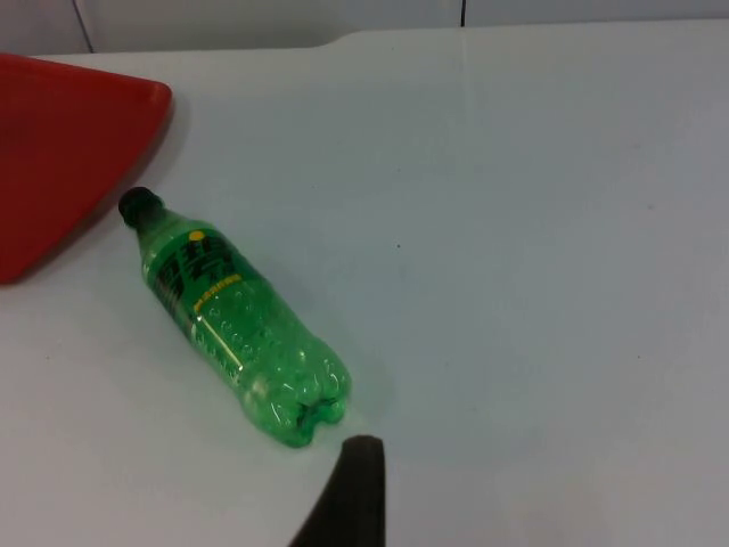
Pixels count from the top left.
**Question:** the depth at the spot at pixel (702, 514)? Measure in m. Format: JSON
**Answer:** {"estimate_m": 0.389}

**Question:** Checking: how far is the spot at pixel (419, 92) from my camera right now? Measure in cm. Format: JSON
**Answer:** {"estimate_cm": 65.5}

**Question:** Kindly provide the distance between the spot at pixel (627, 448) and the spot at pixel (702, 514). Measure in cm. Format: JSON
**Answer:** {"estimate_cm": 5.2}

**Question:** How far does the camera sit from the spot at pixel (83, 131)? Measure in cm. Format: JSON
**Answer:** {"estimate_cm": 62.8}

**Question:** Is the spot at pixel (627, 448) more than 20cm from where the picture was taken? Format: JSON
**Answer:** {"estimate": true}

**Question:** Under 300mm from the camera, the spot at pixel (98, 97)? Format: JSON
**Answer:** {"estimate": false}

